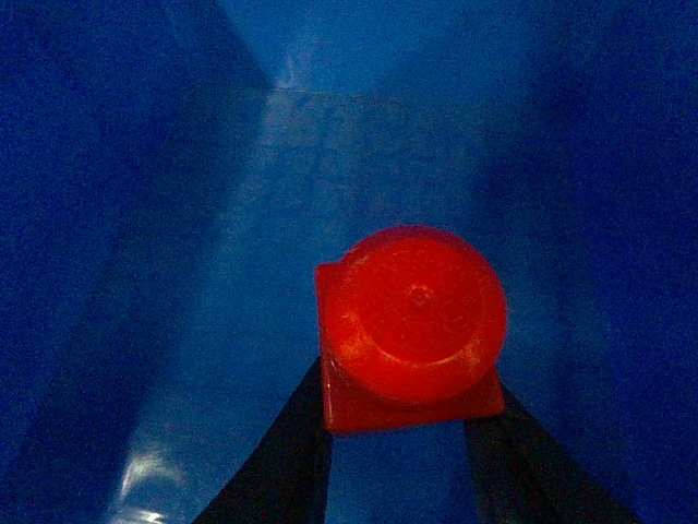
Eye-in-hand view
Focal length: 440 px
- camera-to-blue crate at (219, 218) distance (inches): 12
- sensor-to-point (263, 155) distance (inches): 13
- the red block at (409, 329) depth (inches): 3
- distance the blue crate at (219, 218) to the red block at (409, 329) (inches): 10
